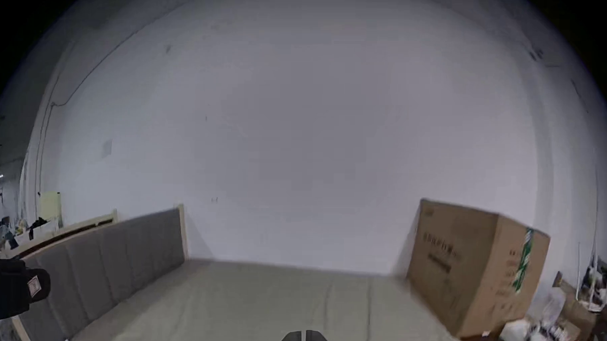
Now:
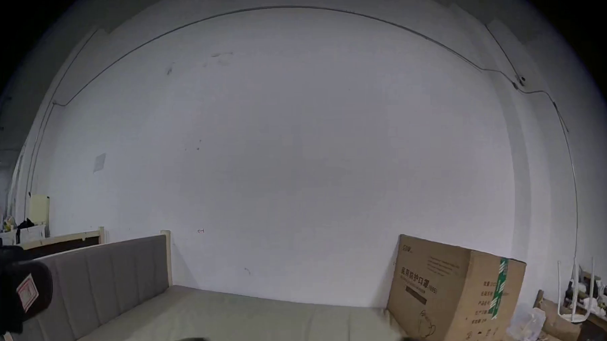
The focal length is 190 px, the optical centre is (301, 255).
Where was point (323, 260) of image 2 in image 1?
[342, 225]
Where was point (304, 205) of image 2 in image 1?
[320, 168]
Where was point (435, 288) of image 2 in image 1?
[460, 254]
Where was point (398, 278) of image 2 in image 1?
[419, 245]
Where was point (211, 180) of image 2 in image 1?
[222, 149]
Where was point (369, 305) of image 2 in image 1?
[389, 273]
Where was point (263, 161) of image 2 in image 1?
[275, 125]
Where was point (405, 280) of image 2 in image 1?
[427, 247]
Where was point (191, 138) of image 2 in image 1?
[198, 110]
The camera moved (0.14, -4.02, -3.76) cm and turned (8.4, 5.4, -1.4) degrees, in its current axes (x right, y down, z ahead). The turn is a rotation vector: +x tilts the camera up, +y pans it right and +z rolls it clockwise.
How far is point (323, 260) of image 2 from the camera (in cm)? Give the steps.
Same point in image 1: (342, 225)
Lens distortion: small
Without the rotation = (342, 225) rotated by (-8.4, -5.4, 1.4) degrees = (324, 254)
Disparity in y = 254 - 260 = -6 px, too small to triangulate
Estimated depth: about 112.9 cm
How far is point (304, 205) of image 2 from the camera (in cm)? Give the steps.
Same point in image 1: (320, 168)
Lens distortion: too large to triangulate
Estimated depth: about 107.3 cm
